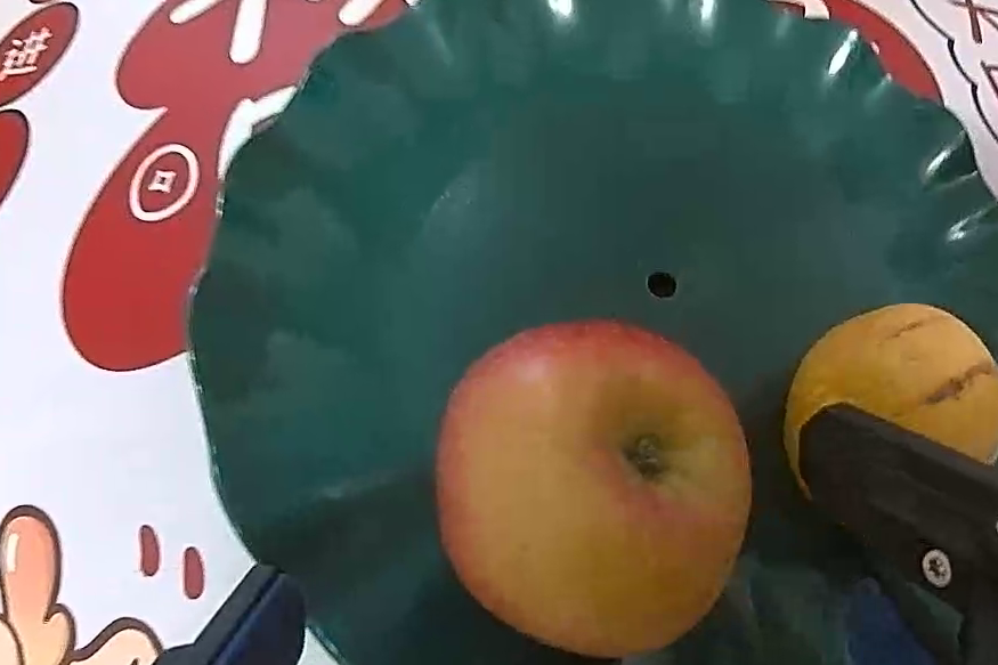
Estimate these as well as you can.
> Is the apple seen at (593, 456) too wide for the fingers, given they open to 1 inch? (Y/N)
Y.
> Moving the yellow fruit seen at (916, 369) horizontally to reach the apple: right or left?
Left.
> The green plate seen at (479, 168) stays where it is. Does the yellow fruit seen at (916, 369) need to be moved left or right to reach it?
Left.
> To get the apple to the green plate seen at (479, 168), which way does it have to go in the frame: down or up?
Up.
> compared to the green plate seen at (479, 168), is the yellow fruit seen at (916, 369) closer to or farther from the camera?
Closer.
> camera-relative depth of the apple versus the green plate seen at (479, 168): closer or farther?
Closer.
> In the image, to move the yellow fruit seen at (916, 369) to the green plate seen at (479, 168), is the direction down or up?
Up.
